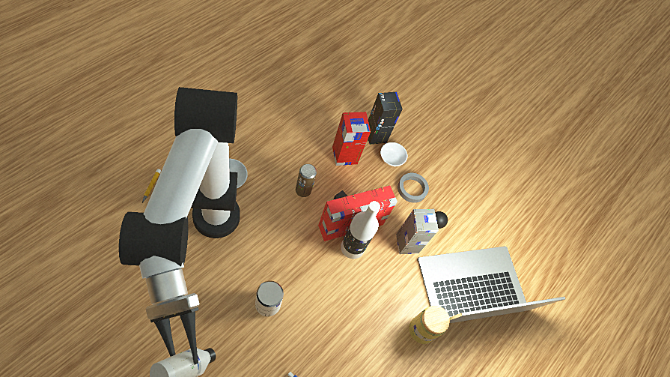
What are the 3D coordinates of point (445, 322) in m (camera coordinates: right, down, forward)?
(0.305, 0.371, 1.450)

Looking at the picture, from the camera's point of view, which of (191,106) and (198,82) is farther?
(198,82)

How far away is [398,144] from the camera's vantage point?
1.831 m

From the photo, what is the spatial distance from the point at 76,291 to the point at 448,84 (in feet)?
4.824

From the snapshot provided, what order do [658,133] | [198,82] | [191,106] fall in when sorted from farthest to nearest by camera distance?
1. [658,133]
2. [198,82]
3. [191,106]

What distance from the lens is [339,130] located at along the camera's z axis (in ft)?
5.570

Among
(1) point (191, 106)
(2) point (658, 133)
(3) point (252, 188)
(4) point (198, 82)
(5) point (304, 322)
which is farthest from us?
(2) point (658, 133)

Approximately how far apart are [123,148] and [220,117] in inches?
30.09

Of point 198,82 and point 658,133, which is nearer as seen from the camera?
point 198,82

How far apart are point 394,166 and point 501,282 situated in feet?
1.679

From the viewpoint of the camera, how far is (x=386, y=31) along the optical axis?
6.955 feet

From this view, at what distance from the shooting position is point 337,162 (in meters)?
1.764

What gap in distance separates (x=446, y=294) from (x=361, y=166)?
0.510m

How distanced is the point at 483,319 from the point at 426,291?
197 millimetres

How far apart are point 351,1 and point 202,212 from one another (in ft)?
3.743

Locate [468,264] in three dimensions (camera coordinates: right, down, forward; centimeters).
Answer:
(42.8, 24.5, 168.0)

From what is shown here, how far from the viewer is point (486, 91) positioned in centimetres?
206.0

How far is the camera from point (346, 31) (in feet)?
6.828

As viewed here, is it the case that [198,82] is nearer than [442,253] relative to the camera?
No

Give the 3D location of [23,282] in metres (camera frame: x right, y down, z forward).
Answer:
(-0.856, 0.257, 1.441)

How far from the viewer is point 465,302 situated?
161.8cm

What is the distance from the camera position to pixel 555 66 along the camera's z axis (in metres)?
2.190

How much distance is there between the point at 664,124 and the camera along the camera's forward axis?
7.021 ft
